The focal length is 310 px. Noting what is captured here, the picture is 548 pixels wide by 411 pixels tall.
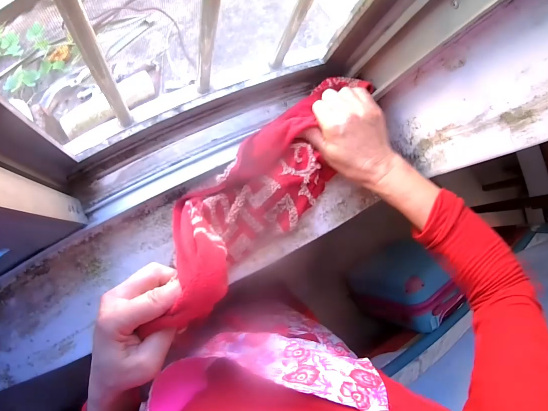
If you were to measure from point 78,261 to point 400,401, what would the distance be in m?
0.36

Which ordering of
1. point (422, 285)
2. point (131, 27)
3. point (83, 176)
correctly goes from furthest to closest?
point (131, 27), point (422, 285), point (83, 176)

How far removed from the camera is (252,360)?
0.26m

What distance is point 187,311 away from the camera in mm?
201

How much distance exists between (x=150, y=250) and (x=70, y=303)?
13.1cm

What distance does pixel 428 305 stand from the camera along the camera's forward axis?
877 millimetres

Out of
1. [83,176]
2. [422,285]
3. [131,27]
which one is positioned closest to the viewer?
[83,176]

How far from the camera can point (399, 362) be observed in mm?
876

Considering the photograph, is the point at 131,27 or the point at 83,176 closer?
the point at 83,176

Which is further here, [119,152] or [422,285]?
[422,285]

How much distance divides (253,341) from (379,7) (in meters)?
0.36

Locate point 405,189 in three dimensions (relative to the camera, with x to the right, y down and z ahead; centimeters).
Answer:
(14.5, -1.8, 32.1)

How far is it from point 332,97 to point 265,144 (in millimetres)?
101

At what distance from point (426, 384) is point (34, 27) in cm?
288.7

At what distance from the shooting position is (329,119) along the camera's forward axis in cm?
33.5

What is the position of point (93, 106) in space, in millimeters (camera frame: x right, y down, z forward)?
(-995, -563, 1444)

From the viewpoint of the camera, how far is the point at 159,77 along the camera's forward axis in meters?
1.62

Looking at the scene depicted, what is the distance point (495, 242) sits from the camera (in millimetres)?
275

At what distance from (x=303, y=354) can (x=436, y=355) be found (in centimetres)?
90.2

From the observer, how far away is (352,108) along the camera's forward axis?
0.33m

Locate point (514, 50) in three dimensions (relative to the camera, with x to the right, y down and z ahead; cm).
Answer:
(21.2, -13.8, 18.3)

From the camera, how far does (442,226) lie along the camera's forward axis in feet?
0.97
